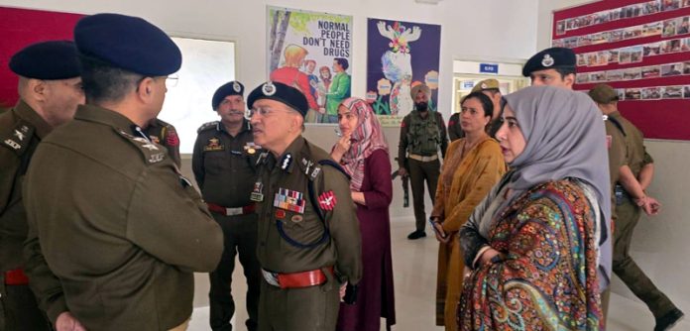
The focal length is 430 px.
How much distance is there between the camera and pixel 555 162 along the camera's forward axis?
1.26m

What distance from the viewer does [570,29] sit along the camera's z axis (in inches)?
152

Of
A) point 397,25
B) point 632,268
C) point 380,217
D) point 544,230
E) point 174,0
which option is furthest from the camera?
point 397,25

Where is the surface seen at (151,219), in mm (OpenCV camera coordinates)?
(-454, 127, 1000)

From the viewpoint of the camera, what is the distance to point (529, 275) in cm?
117

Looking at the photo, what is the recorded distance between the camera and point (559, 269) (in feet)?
3.87

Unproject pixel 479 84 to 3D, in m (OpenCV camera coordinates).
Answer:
(1.04, -0.63, 3.31)

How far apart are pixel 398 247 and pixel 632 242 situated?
2.16 metres

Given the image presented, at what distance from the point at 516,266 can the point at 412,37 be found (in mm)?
4766

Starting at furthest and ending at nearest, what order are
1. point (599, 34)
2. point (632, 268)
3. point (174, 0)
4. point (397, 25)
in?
point (397, 25) → point (174, 0) → point (599, 34) → point (632, 268)

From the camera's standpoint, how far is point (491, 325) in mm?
1253

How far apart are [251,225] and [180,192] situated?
172 centimetres

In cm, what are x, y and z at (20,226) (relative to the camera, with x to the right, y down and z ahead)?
(-113, 21, 148)

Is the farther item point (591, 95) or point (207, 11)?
point (207, 11)

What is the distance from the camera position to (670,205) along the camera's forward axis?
3.16m

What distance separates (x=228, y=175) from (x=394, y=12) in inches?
141

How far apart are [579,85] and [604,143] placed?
9.58 feet

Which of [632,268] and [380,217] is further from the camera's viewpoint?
[632,268]

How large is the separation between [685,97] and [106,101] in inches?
142

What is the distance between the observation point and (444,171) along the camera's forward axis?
2570 millimetres

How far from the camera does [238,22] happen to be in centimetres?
466

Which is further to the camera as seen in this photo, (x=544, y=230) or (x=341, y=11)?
(x=341, y=11)

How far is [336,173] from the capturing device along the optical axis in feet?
5.73
